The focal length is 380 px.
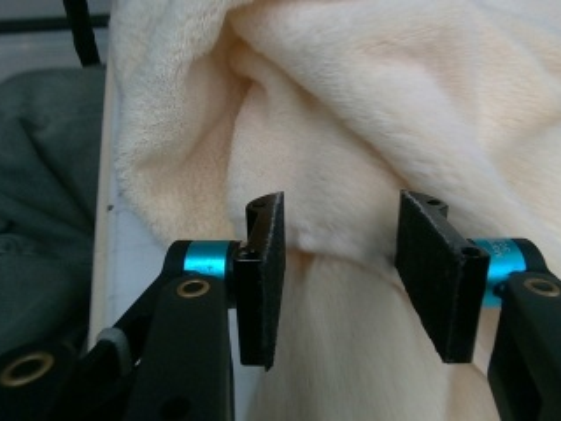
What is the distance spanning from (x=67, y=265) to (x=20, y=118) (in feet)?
0.372

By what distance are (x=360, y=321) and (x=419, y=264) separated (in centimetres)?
5.5

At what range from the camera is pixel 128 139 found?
148 mm

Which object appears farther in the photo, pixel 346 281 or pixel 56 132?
pixel 56 132

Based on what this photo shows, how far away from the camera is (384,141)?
13.9 centimetres

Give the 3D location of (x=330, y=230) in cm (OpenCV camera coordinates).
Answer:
(1.8, 0.7, 13.6)

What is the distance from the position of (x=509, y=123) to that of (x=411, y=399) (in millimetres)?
147

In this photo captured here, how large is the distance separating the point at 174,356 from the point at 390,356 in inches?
3.87

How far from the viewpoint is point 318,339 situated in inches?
5.40

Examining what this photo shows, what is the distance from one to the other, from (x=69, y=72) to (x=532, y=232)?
0.323 metres

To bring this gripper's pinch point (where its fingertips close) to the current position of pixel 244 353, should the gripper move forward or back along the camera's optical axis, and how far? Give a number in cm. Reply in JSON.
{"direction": "back", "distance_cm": 3.4}

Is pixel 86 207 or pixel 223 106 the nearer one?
pixel 223 106

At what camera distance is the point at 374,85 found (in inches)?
5.51

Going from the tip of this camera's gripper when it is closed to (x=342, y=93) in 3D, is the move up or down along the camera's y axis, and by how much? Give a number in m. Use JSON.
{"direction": "up", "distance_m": 0.050}

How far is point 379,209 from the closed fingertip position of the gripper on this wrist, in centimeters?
3.2

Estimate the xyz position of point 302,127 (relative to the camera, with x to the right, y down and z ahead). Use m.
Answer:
(0.010, -0.035, 0.162)

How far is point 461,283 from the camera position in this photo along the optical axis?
7.0 cm

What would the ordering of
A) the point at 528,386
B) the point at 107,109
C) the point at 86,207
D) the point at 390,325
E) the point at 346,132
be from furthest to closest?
the point at 86,207
the point at 107,109
the point at 346,132
the point at 390,325
the point at 528,386

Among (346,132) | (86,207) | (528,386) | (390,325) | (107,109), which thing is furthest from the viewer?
(86,207)

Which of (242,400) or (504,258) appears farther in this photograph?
(242,400)

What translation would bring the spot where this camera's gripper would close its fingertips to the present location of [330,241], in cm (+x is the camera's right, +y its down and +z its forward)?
(0.3, 0.5, 2.5)

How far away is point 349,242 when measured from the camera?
0.433 ft

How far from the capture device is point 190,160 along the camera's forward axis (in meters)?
0.162

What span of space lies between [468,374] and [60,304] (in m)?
0.209

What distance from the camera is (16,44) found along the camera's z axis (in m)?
1.174

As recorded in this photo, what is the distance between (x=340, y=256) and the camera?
0.137 metres

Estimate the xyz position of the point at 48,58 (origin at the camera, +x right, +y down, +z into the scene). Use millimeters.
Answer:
(-677, -444, 1149)
